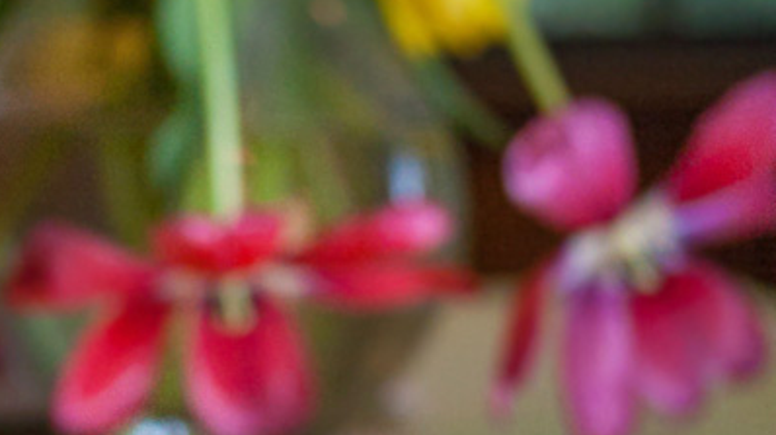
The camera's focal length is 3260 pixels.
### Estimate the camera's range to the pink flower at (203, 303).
about 111.7 cm

